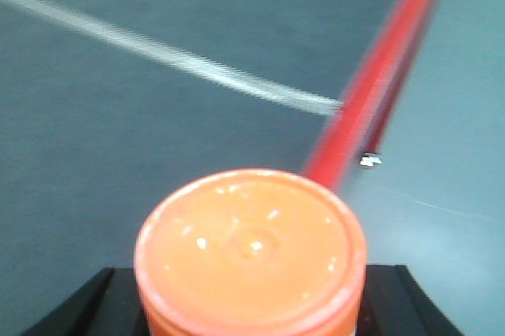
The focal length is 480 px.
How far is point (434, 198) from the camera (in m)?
1.658
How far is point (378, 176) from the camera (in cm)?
169.3
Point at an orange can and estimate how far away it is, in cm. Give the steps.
Location: (251, 251)
Edges: (138, 292), (362, 292)
Apparent size = 362 − 138 = 224 px
Actual size ≈ 4.2 cm
Depth = focal length × actual size ÷ apparent size = 480 × 4.2 ÷ 224 = 9.0 cm
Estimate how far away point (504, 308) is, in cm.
146.2
